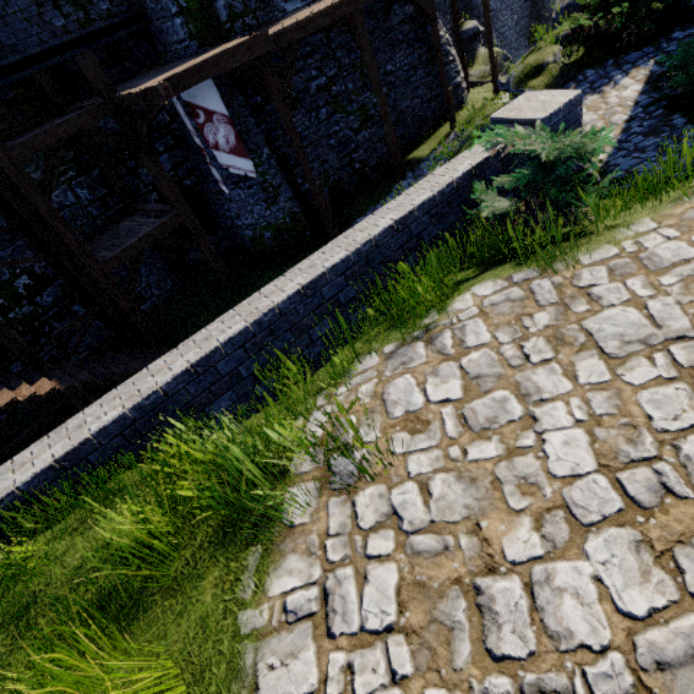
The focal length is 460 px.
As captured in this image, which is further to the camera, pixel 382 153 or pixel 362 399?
pixel 382 153

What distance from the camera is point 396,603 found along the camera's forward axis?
2435 mm

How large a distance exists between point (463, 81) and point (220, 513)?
23.1 m

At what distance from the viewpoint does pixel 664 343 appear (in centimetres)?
300

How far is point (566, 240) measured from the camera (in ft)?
14.7

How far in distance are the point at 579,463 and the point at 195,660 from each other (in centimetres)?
247

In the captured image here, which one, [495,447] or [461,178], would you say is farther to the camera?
[461,178]

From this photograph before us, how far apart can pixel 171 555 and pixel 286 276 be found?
3.44 metres

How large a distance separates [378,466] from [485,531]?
86cm

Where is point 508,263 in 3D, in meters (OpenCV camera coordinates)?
(1.67, -0.85, 4.65)

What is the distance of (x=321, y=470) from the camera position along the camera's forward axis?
330 centimetres

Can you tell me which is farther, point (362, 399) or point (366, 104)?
point (366, 104)

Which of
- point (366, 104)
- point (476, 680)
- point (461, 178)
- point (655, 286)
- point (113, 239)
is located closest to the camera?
point (476, 680)

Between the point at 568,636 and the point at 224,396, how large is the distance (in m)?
4.25

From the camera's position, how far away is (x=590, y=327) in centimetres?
337

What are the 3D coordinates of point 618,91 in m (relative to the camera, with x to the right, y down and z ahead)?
(6.65, -6.23, 10.96)

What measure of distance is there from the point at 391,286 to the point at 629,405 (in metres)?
2.72

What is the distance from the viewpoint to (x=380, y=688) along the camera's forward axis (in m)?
2.18

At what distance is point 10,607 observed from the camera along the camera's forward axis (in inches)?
136

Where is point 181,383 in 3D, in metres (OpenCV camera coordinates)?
(-1.73, 0.40, 5.09)

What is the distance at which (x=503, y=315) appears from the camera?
381 centimetres

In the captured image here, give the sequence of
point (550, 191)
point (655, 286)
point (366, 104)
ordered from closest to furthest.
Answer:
point (655, 286), point (550, 191), point (366, 104)

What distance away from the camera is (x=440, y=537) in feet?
8.55
